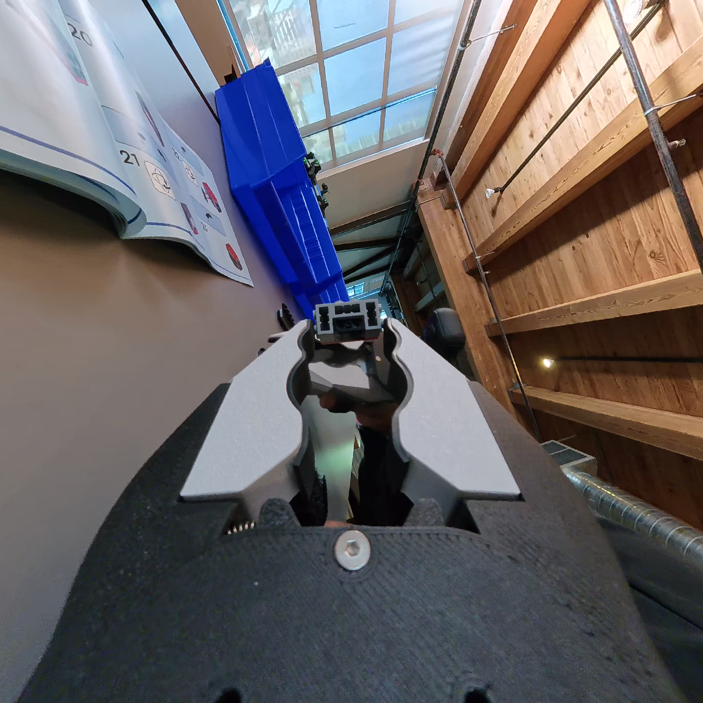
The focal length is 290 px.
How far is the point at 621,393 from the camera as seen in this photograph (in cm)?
322.3

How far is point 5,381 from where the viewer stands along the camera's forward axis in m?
0.076

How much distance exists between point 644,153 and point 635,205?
36.9 cm

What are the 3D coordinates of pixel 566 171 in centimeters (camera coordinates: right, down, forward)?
(190.7, -159.9, 261.5)

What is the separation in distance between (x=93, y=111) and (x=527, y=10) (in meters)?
4.267

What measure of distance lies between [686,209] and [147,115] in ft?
8.369

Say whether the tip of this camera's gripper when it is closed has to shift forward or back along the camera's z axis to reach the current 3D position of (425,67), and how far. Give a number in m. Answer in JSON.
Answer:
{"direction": "forward", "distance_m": 3.049}

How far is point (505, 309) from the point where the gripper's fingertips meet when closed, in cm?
534.0

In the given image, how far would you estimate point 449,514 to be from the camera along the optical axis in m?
0.066

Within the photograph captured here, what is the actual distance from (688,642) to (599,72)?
3.573 metres

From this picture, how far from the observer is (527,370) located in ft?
15.822

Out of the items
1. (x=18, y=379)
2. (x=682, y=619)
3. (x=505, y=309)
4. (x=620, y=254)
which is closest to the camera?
(x=18, y=379)

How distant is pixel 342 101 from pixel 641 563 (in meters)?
4.262

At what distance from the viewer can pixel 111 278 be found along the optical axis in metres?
0.123

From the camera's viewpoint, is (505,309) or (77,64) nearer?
(77,64)

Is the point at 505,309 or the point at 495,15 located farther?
the point at 505,309

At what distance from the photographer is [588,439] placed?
3858mm

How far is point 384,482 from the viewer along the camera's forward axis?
0.366 m

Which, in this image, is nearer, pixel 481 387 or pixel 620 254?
pixel 481 387

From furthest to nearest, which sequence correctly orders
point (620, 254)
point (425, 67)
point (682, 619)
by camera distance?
point (425, 67) > point (620, 254) > point (682, 619)

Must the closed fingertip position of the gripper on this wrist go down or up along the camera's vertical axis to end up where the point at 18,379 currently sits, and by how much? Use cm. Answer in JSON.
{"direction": "down", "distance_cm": 2.4}

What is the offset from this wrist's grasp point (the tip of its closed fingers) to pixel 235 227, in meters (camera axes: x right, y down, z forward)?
(-0.131, -0.123, 0.181)

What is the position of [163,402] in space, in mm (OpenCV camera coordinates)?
(-82, 22, 129)

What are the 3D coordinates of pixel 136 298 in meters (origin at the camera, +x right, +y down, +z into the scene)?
(-0.098, -0.024, 0.134)

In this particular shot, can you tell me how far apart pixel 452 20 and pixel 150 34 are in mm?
3958

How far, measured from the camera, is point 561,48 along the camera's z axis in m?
2.618

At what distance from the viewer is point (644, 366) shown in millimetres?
2856
